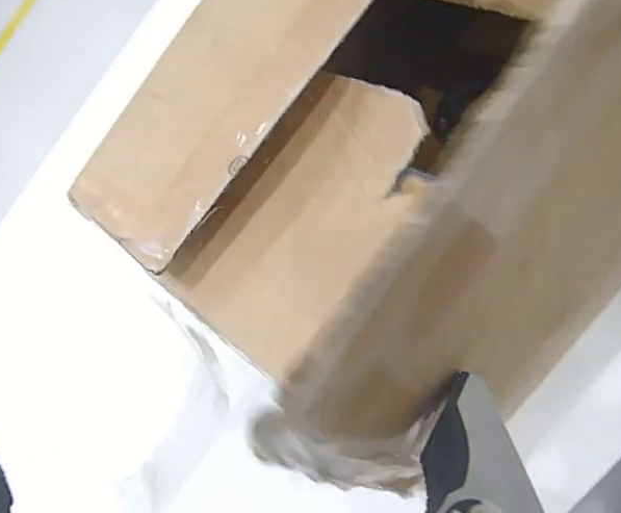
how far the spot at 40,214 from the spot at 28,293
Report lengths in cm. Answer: 9.6
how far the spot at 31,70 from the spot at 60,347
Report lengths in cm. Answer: 173.4
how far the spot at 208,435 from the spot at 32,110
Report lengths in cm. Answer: 172.7
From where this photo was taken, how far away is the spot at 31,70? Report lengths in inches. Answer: 70.4
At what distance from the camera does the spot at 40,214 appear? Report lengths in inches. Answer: 20.9
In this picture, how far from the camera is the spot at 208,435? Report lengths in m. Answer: 0.365
